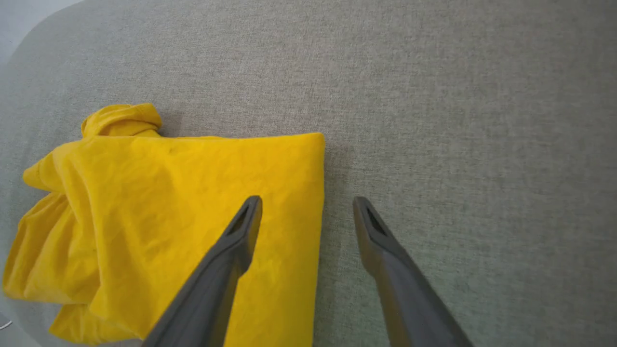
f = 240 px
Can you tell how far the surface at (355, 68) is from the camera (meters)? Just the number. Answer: 0.161
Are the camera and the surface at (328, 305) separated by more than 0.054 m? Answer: yes
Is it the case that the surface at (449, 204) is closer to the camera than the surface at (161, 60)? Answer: yes
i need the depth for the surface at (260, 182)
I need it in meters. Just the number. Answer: 0.128
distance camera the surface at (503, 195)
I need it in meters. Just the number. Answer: 0.118
